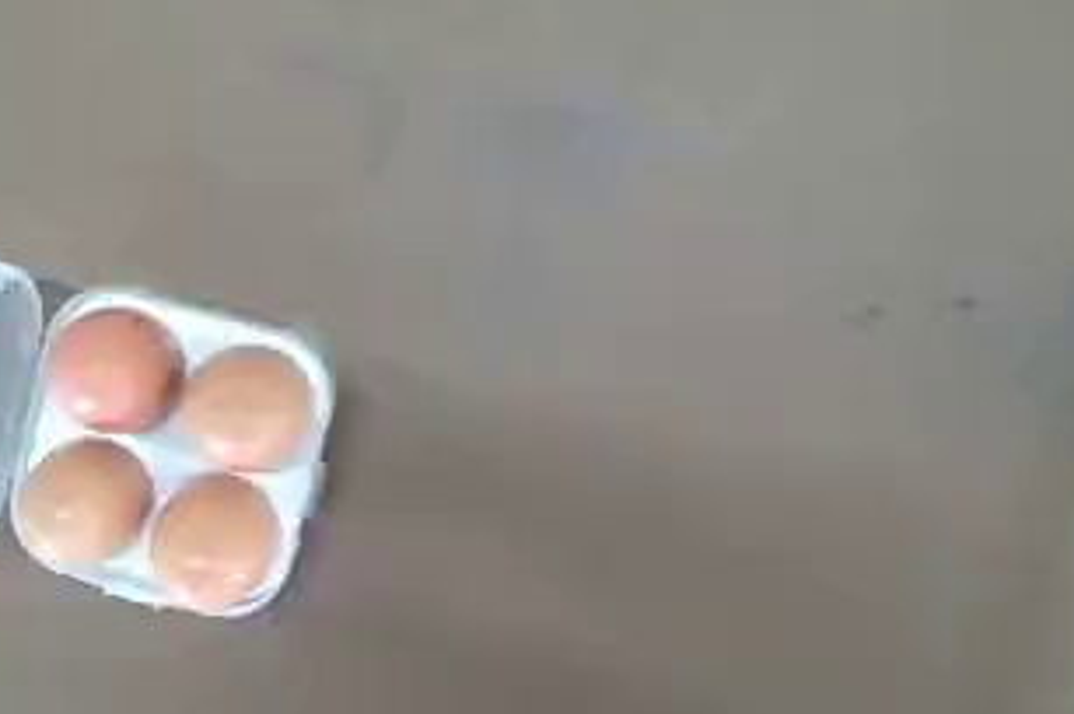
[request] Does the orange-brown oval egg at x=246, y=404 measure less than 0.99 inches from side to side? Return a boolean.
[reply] False
